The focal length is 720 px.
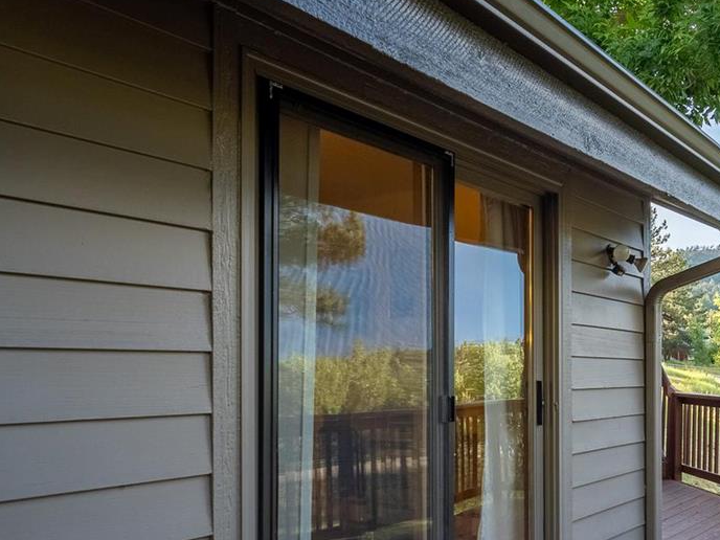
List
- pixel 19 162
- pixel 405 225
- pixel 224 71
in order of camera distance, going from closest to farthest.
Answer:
pixel 19 162, pixel 224 71, pixel 405 225

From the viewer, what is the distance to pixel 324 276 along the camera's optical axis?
7.70 ft

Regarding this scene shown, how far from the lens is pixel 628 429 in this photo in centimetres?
385

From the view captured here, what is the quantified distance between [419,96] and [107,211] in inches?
48.9

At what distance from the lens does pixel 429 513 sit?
100 inches

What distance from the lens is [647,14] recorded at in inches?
224

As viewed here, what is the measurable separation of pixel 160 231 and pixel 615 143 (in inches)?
62.6

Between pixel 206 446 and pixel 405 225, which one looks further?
pixel 405 225

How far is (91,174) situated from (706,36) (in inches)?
194

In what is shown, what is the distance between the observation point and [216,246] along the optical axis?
2045 mm

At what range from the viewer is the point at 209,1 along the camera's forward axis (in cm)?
214

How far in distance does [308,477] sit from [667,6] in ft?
16.4

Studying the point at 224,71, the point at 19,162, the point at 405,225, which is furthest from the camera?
the point at 405,225

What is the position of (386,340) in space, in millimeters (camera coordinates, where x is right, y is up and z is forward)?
(105, -256, 2504)

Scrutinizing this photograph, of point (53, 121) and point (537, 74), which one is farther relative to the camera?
point (537, 74)

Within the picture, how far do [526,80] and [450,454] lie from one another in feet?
4.44

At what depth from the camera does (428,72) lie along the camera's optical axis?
5.87 ft

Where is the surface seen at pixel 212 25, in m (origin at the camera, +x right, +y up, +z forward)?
(-0.37, 0.63, 2.14)

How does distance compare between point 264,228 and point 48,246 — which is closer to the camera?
point 48,246

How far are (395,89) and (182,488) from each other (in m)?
1.49

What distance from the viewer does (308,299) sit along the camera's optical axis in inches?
90.4

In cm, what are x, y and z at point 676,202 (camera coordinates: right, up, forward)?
(147, 31, 319)

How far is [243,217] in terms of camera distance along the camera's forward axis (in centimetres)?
212
